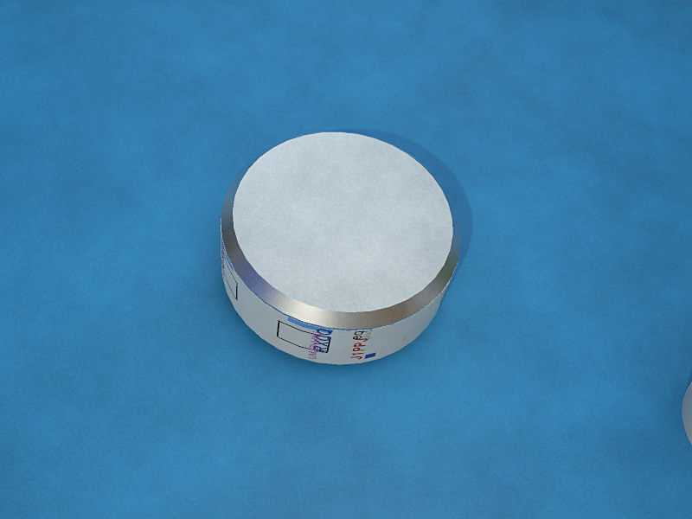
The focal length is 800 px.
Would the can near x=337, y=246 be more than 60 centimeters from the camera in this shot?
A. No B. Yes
A
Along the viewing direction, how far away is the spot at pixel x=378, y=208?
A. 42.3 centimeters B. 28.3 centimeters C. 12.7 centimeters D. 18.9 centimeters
B
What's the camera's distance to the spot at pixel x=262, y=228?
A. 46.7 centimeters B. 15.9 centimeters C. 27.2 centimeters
C
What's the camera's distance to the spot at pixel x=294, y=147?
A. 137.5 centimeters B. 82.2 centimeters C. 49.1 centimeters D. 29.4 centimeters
D
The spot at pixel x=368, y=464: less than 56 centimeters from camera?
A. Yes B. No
A
